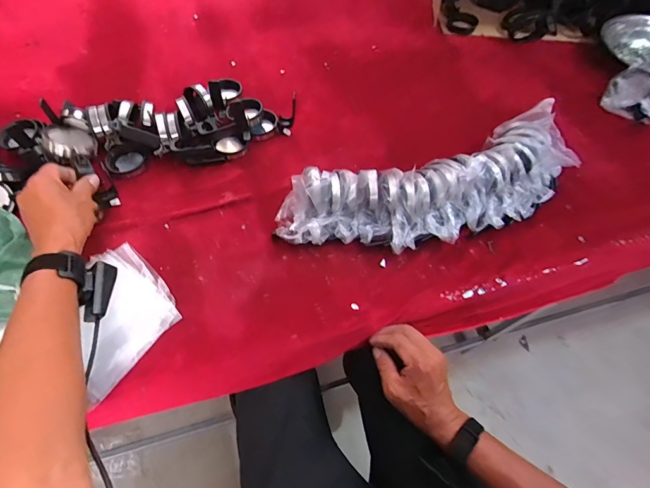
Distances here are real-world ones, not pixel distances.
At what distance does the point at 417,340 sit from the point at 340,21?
30.96 inches

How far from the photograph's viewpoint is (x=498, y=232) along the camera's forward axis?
0.615 metres

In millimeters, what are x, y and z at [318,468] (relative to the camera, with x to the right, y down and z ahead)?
(-11, 307, 502)

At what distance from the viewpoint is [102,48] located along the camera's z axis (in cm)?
81.9

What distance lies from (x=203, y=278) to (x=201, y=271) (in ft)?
0.041

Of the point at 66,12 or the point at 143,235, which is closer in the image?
the point at 143,235

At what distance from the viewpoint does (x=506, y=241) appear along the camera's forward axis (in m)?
0.611

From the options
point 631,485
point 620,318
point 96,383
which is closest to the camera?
point 96,383

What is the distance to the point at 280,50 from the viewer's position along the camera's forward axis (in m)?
0.852

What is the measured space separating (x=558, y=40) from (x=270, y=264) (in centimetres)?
79.8

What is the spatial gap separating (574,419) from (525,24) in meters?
1.080

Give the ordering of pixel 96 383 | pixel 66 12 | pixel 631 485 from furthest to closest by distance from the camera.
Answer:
1. pixel 631 485
2. pixel 66 12
3. pixel 96 383

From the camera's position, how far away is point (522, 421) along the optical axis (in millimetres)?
1141

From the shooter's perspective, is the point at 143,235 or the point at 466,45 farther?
the point at 466,45

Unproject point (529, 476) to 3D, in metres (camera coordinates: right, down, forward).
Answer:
(0.224, 0.259, 0.432)

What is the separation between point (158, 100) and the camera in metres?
0.730

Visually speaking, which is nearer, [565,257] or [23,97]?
[565,257]

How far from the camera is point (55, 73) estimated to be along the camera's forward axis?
29.57 inches

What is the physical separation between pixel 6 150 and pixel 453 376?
1255 millimetres

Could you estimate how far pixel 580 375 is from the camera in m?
1.187

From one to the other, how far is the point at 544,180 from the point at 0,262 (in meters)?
0.833

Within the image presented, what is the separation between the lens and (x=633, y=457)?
1117 mm

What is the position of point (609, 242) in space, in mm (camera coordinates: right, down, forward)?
(452, -3, 637)
